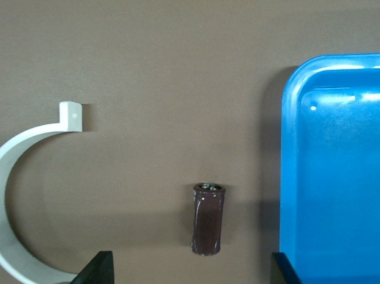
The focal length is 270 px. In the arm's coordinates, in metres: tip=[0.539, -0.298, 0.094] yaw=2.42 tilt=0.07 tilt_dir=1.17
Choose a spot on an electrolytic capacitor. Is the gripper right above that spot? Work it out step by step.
Electrolytic capacitor: pixel (208, 219)
Going straight down, the gripper lands at: (195, 221)
Offset right in the picture ~ 0.012 m
Offset up in the picture ~ 0.003 m
Picture right, in the arm's axes = (cos(yaw), sin(yaw)) = (cos(2.42), sin(2.42)) = (-0.751, 0.661)
Picture up, in the arm's axes = (-sin(yaw), cos(yaw)) = (-0.661, -0.751)
Move = offset right * picture right + offset up * picture up = 0.012 * (-0.751, 0.661) + 0.003 * (-0.661, -0.751) = (-0.011, 0.006) m
New position = tip + move = (0.539, -0.298) + (-0.011, 0.006) = (0.528, -0.292) m
Length of the move = sqrt((-0.011)**2 + 0.006**2) = 0.013 m
Lined up (within 0.02 m)? 0.013 < 0.02, so yes
